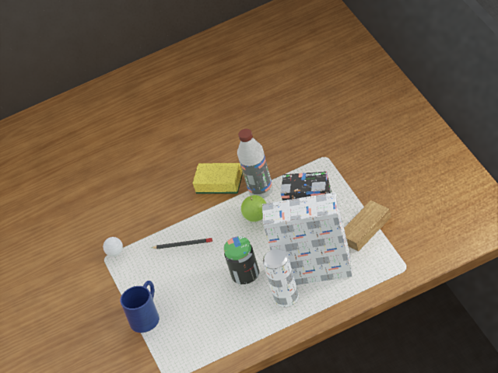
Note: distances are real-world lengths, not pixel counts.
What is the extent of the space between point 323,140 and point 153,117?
0.448 m

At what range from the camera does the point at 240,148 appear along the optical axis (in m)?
3.480

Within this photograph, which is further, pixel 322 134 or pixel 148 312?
pixel 322 134

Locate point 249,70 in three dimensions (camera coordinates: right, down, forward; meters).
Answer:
(0.001, -0.289, 3.887)

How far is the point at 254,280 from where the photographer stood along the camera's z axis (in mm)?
3393

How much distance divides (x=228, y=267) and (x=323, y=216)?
280 mm

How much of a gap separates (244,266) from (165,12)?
34.72 inches

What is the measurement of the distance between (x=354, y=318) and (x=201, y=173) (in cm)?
56.1

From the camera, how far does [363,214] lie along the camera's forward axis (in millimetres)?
3427

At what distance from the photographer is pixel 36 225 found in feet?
11.983

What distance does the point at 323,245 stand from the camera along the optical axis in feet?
10.738

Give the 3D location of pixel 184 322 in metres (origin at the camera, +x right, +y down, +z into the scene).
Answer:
(-0.139, 0.290, 3.351)

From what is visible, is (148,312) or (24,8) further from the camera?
(24,8)

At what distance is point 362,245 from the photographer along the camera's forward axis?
11.126ft

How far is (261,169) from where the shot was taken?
11.504 ft

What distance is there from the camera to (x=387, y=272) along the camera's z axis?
3.333 meters

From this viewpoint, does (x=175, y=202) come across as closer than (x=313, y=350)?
Yes
